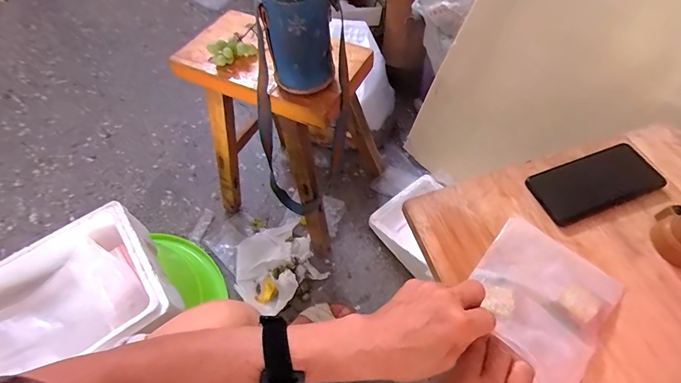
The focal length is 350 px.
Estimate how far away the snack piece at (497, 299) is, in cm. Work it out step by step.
Endpoints: (480, 305), (514, 305)
True size ≈ 3.7 cm
Apparent size = 514 − 480 = 34 px
Distance from the camera = focal length × true size / apparent size = 350 × 3.7 / 34 = 38.1 cm
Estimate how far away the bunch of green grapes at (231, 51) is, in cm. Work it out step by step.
Endpoints: (210, 61), (255, 46)
True size ≈ 8.6 cm
Apparent size = √((255 − 210)² + (61 − 46)²) = 47 px
Distance from the camera = focal length × true size / apparent size = 350 × 8.6 / 47 = 64.0 cm
